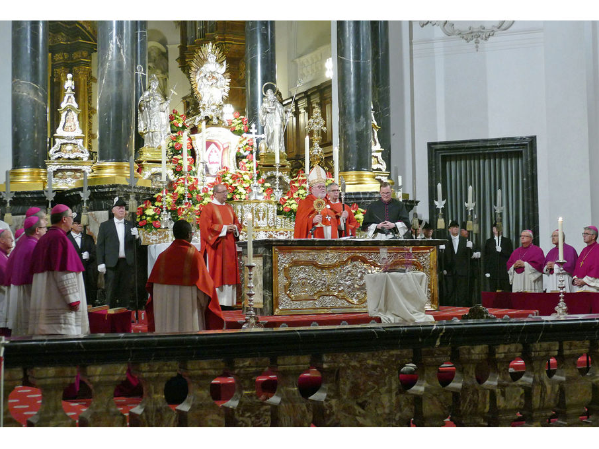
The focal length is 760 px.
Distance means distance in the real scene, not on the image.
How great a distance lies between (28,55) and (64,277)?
7.66 meters

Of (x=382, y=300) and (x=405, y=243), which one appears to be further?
(x=405, y=243)

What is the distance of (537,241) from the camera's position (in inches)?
590

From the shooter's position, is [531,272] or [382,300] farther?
[531,272]

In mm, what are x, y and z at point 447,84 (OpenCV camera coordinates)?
(3108, -2942, 15811)

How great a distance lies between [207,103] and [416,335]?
37.9 feet

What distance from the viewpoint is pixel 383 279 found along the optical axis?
6975mm

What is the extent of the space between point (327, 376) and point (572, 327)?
1.41 metres

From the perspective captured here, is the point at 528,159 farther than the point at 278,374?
Yes

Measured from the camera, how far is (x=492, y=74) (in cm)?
1554

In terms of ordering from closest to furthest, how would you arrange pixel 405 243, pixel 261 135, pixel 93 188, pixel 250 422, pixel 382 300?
pixel 250 422 < pixel 382 300 < pixel 405 243 < pixel 93 188 < pixel 261 135

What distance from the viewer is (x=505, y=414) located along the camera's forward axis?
148 inches

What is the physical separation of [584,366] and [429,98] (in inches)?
412

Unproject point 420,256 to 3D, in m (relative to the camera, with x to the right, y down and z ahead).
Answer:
(1.48, 0.39, 9.25)

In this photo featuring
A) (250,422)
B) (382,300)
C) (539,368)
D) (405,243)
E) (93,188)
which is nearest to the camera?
(250,422)

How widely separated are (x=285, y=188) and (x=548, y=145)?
17.5 feet

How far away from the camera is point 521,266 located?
12.1 meters

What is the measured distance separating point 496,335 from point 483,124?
12.3m

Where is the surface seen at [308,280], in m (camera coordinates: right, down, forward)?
(0.10, 0.65, 8.65)

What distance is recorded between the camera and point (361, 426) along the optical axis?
351 cm

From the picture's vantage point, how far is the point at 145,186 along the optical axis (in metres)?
12.3

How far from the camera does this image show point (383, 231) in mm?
9958

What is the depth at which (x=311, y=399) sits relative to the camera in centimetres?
350
